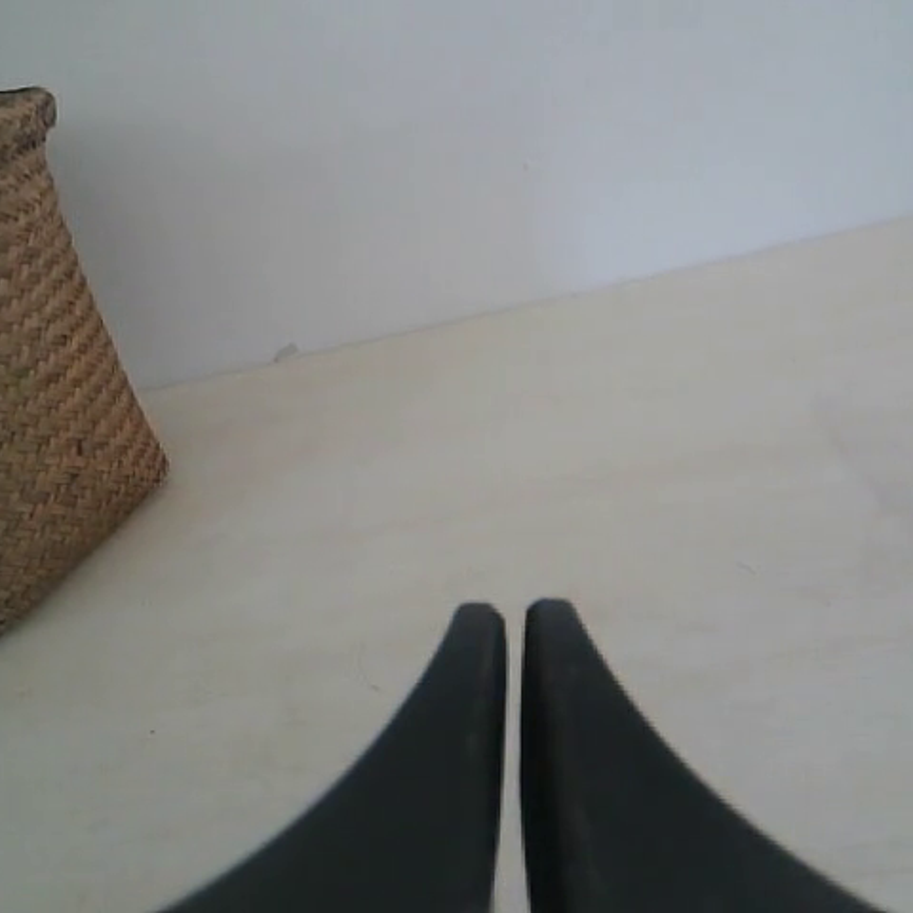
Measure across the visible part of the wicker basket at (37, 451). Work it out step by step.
Physical span ≈ 27.5 cm
Edges: (39, 90), (39, 600)
Apparent span = 600 - 90 = 510 px
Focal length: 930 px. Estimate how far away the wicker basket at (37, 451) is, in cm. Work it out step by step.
Distance = focal length * physical span / apparent span = 930 * 27.5 / 510 = 50.1 cm
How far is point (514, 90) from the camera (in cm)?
62.7
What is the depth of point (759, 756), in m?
0.323
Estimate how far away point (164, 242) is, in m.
0.675
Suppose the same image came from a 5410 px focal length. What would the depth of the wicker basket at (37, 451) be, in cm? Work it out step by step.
Distance = focal length * physical span / apparent span = 5410 * 27.5 / 510 = 291.7 cm
